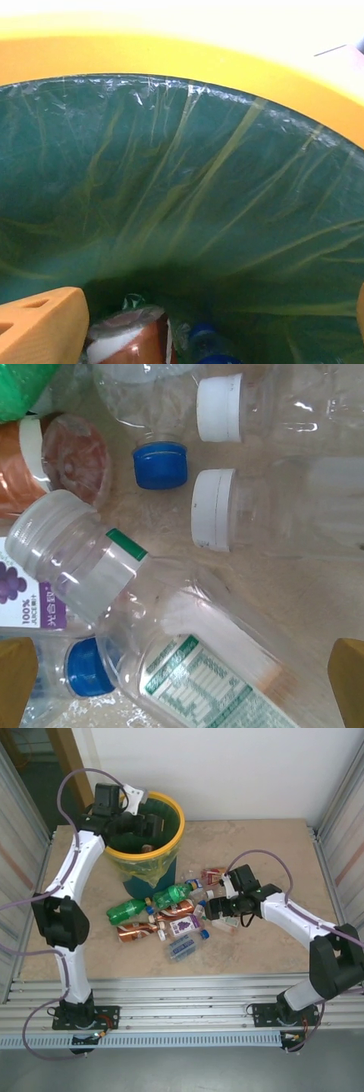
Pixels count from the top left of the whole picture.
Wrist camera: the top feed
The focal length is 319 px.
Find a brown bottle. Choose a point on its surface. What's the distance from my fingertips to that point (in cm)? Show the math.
Where the fingertips would meet: pixel (219, 297), depth ≈ 9.4 cm
Brown bottle: pixel (126, 351), depth ≈ 20.5 cm
Ahead = object depth - fingertip depth = 20.5 - 9.4 = 11.1 cm
Right of the fingertips ≈ -5.9 cm
Down from the fingertips ≈ 7.6 cm
Straight-line distance = √(ahead² + right² + down²) = √(11.1² + (-5.9)² + 7.6²) = 14.7 cm
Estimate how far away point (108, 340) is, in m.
0.208
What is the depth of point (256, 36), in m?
0.122
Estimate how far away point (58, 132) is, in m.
0.127
